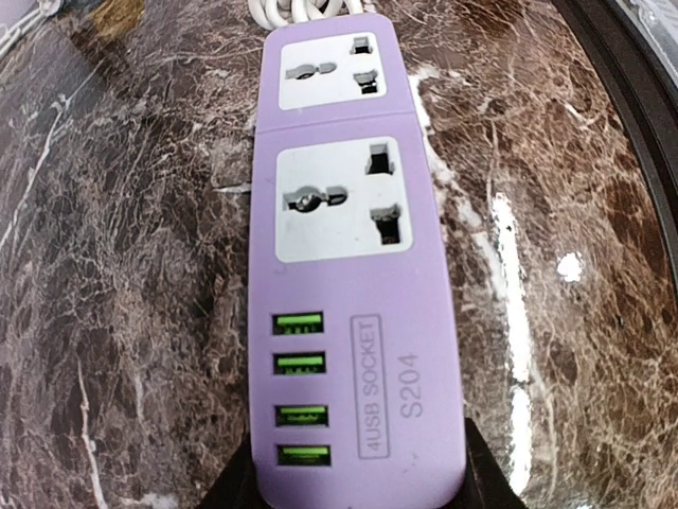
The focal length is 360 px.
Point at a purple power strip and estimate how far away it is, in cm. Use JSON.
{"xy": [387, 444], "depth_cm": 7.0}
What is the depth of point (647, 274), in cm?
9.9
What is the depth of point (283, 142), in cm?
10.0
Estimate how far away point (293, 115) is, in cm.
10.3
